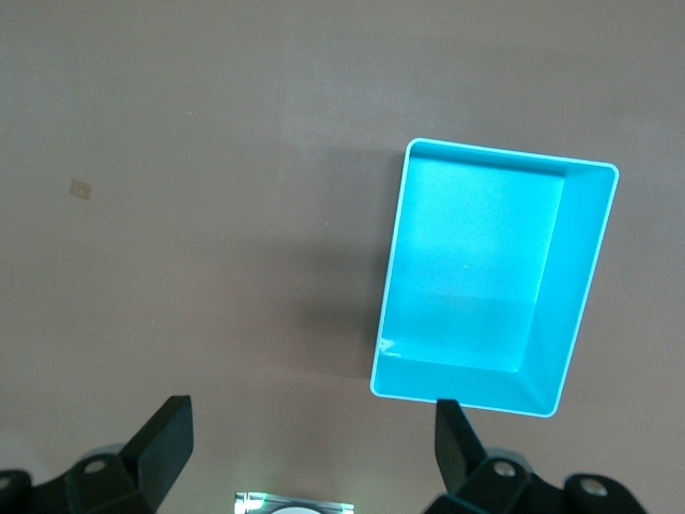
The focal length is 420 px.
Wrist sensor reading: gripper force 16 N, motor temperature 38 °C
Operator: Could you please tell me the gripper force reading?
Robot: It is 16 N.
Operator: If I'm looking through this camera, how far away is the surface at column 406, row 36? Answer in a sentence.
Robot: Looking through the camera, the surface at column 406, row 36 is about 529mm away.
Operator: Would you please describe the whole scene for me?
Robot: The view looks down on a smooth greyish-brown surface with an empty bright blue plastic container on the right side. Two black gripper fingers reach in from the bottom edge, and a partly visible pale object with shiny greenish edges sits between them. A small tan square mark can be seen on the surface at the left.
Operator: Can you tell how far the bin located at column 488, row 290 is from the camera? Answer in a sentence.
Robot: From the lens, the bin located at column 488, row 290 is about 598mm away.
Operator: Looking at this photo, what's the depth of the surface at column 65, row 356? Answer in a sentence.
Robot: The surface at column 65, row 356 appears at a camera distance of 639mm.
Operator: So how far is the bin located at column 488, row 290 from the surface at column 350, row 102? Answer in a sentence.
Robot: As the crow flies, the bin located at column 488, row 290 to the surface at column 350, row 102 is 327mm.
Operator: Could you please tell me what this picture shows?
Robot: An empty bright blue rectangular container sits on a plain greyish-brown surface, with black gripper fingers visible along the bottom edge.
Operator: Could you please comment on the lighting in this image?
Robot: The lighting is soft and somewhat dim, with a blurry shadow to the left of the container.
